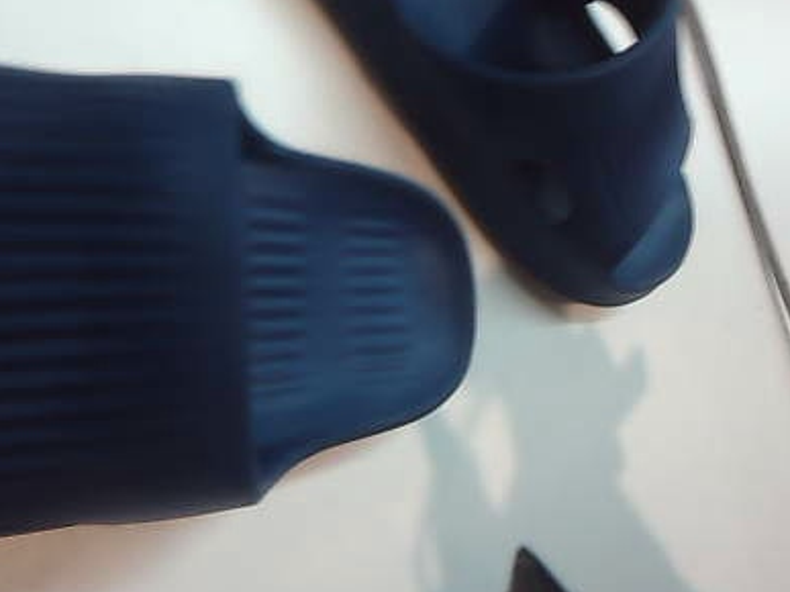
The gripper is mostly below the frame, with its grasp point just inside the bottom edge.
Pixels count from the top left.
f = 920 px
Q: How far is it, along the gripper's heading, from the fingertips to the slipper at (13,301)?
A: Around 8.0 cm.
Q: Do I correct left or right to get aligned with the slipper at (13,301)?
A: Left.
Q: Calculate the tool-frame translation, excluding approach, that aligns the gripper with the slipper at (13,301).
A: Left: 5.0 cm, then down: 2.1 cm.
